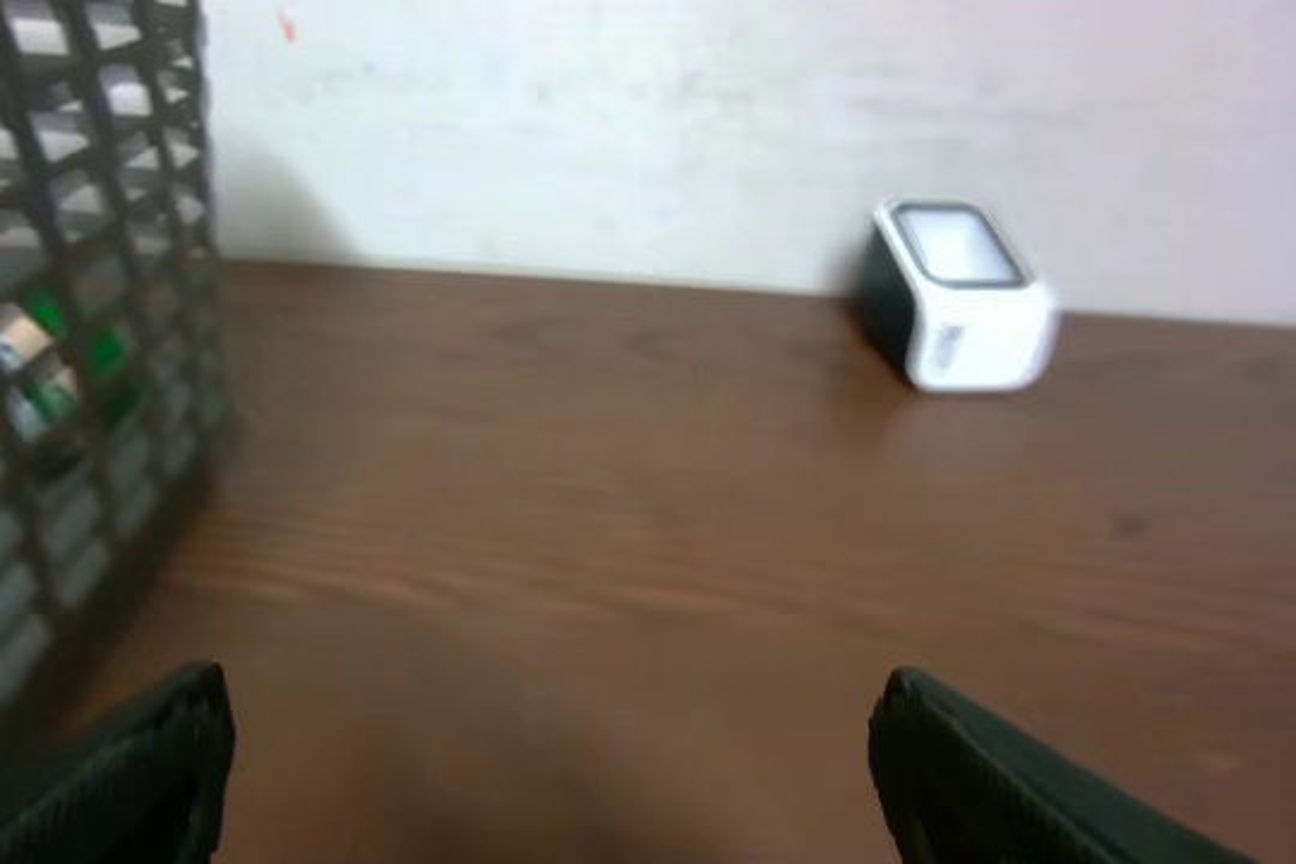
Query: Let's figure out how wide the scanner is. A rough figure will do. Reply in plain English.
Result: The estimated width of the scanner is 13 cm.
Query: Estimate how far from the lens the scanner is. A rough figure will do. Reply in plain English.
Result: The scene depth at the scanner is 47 cm.
